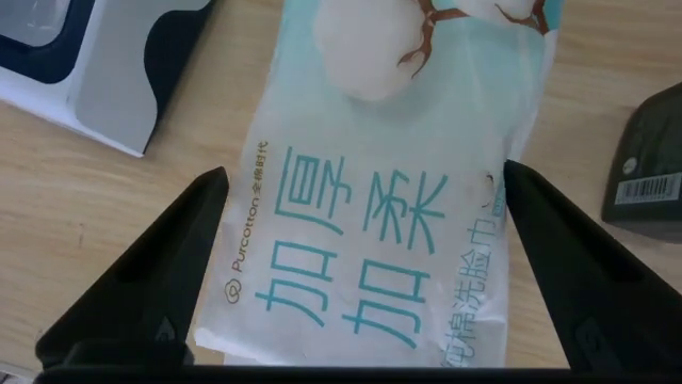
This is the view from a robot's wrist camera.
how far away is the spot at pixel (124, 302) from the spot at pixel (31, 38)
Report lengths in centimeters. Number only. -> 14.3
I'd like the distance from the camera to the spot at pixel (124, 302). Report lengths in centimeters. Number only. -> 7.0
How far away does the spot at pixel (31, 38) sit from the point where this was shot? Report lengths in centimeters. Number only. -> 14.6
